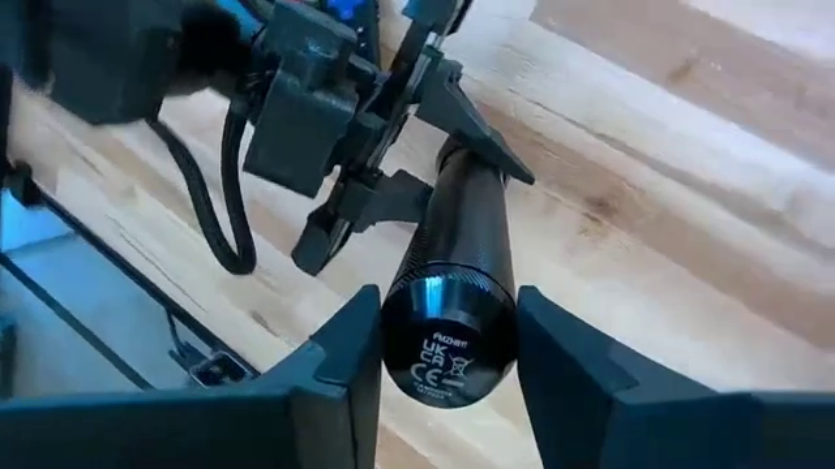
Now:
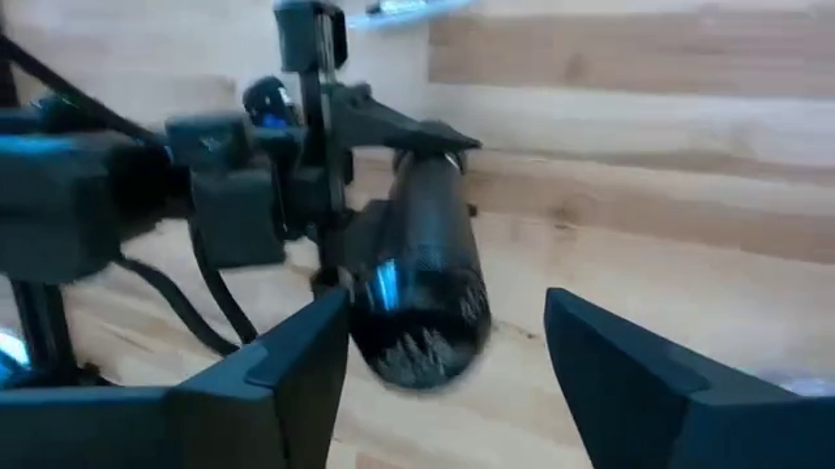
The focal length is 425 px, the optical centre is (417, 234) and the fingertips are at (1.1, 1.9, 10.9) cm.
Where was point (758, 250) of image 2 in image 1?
[756, 310]
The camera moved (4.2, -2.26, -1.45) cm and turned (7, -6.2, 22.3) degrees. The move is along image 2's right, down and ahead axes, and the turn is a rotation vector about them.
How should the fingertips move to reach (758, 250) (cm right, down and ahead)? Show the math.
In image 1: (756, 310)
Lens distortion: small
With the camera's turn undone = (756, 310) rotated by (-7, 6.2, -22.3) degrees = (857, 213)
Shift in x = 857 − 758 = 99 px
Pixels from centre = 857 − 417 = 440 px
Depth = (focal length × move right − pixels from centre × move ahead) / shift = (425 × 4.2 − 440 × (-1.45)) / 99 = (1785 − (-638)) / 99 = 2423 / 99 = 24.5 cm
Right of the camera ≈ 20.0 cm
Down from the camera ≈ 1.0 cm
Offset = (right, down, depth) − fingertips = (20.0, 1.0, 24.5) − (1.1, 1.9, 10.9) = (18.9, -0.9, 13.6) cm
Between the fingers? no
